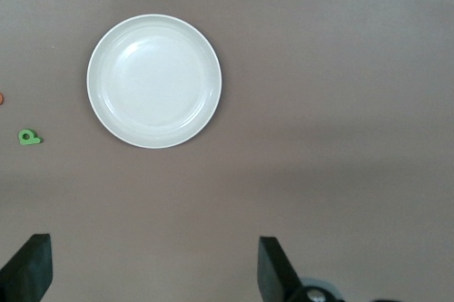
**What's the straight-line gap from fingertip to the beige plate near (154,79) in cm? Tell me briefly.**
Around 39.2 centimeters to the beige plate near (154,79).

